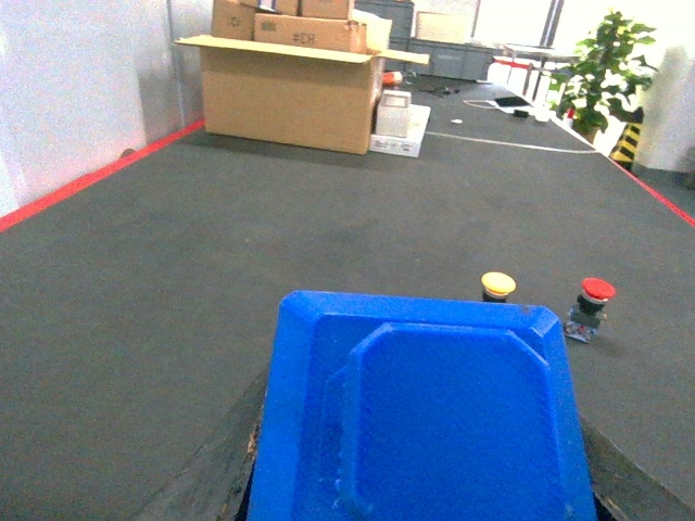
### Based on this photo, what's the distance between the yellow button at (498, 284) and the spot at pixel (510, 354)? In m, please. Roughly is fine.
about 0.48m

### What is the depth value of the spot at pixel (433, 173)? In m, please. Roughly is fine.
about 1.13m

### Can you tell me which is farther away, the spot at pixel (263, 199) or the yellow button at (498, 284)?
the spot at pixel (263, 199)

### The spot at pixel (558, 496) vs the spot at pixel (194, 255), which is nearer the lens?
the spot at pixel (558, 496)

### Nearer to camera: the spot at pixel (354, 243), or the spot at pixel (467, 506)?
the spot at pixel (467, 506)

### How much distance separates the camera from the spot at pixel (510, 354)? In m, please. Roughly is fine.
about 0.07m

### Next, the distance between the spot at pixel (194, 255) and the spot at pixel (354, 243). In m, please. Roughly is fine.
about 0.26m

